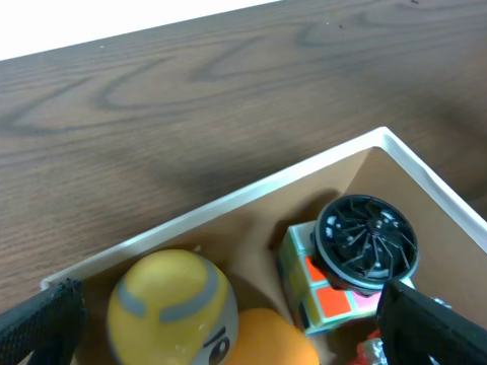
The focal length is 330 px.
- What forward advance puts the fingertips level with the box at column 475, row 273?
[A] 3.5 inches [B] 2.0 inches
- B
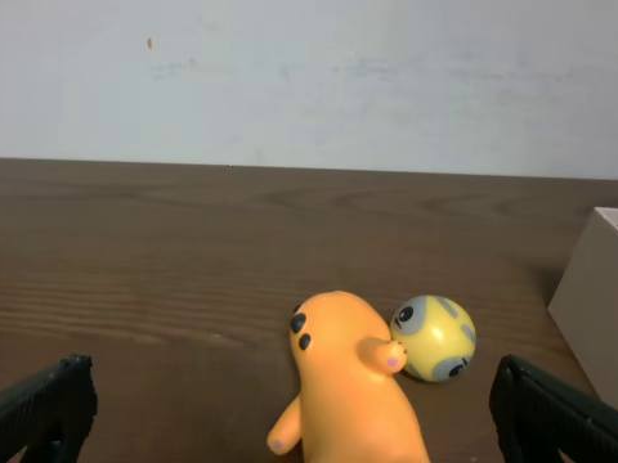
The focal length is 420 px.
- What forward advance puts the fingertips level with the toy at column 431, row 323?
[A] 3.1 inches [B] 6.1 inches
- B
